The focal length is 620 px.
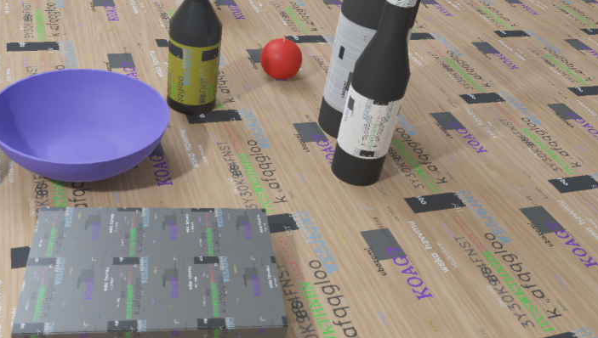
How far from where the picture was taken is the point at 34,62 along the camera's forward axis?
83.6cm

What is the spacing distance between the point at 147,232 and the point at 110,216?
4.0cm

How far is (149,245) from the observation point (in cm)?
54.8

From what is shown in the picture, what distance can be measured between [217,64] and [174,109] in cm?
8.2

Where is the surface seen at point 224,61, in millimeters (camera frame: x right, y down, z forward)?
(-111, -160, 922)

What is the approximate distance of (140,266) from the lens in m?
0.527

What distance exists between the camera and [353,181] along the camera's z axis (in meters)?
0.724

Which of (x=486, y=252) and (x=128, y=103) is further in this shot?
(x=128, y=103)

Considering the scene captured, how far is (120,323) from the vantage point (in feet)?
1.561

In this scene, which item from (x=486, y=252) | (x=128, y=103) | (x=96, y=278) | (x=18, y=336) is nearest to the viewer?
(x=18, y=336)

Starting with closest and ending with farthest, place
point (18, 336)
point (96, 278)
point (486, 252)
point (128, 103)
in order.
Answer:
point (18, 336) → point (96, 278) → point (486, 252) → point (128, 103)

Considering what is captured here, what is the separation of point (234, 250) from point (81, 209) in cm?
14.9

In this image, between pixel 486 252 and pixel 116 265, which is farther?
pixel 486 252

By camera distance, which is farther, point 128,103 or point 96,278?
point 128,103

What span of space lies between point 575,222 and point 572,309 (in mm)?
150

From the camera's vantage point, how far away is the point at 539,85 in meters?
1.021

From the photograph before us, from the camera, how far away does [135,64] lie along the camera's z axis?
2.865 feet

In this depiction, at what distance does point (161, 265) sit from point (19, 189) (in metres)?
0.206

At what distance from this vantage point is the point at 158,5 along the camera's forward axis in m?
1.046

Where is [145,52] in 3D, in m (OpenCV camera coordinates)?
(-0.225, -0.172, 0.908)

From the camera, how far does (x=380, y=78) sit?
645 millimetres

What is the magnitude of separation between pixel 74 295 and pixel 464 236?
1.344 feet

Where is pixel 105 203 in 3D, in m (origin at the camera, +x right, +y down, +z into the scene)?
(-0.201, 0.036, 0.635)
